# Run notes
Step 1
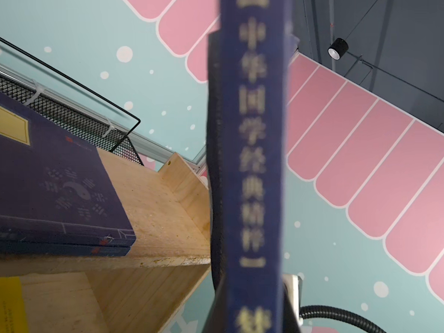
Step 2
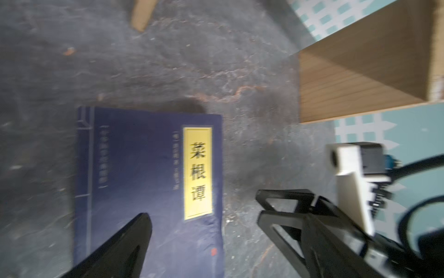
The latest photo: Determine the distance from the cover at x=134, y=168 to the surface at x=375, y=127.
72.4 cm.
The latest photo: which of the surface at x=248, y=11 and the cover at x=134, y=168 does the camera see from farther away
The surface at x=248, y=11.
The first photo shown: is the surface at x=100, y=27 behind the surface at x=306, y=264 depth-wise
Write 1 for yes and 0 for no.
0
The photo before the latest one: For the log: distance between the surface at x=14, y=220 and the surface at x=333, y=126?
70.5 cm.
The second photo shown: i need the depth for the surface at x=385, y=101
28.4 cm.
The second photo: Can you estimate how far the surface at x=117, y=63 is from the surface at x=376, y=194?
30.3 cm.
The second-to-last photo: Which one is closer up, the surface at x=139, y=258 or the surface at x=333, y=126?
The surface at x=139, y=258.
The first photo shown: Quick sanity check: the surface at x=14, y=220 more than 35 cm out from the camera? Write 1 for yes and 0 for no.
0
